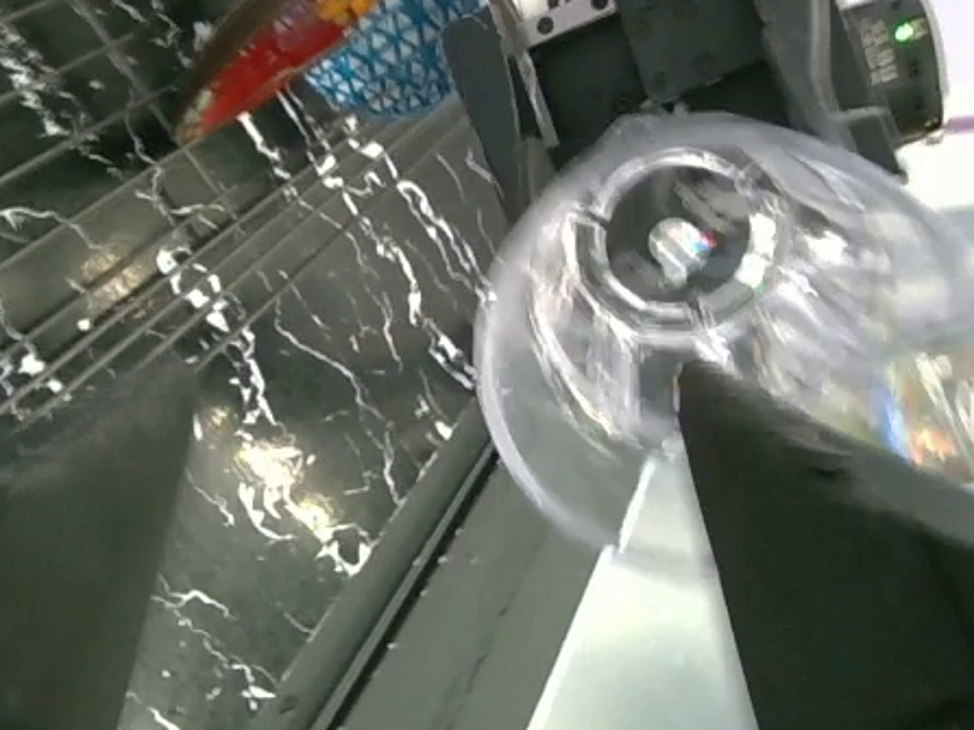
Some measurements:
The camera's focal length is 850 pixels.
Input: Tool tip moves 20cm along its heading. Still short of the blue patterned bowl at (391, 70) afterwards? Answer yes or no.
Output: Yes
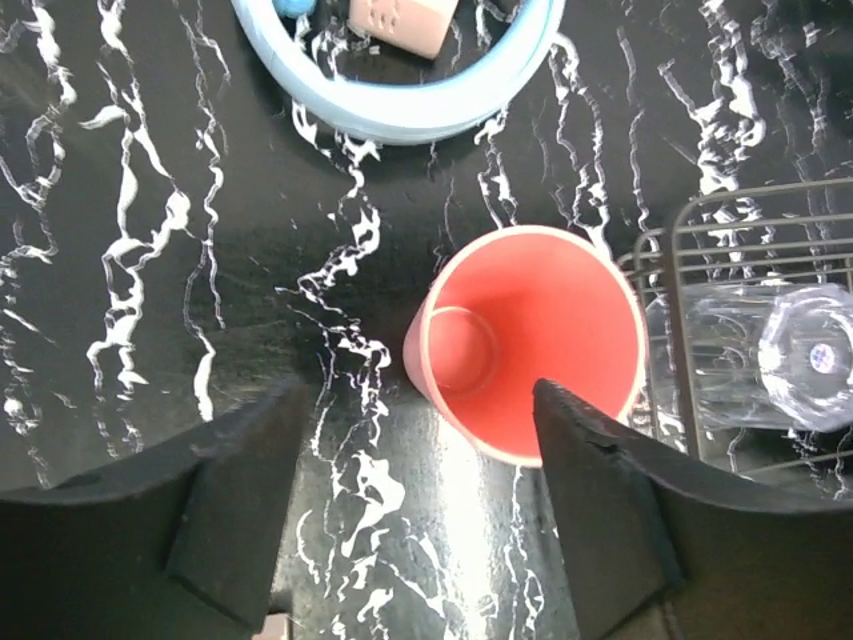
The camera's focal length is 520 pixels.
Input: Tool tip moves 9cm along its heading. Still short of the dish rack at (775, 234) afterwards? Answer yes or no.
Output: Yes
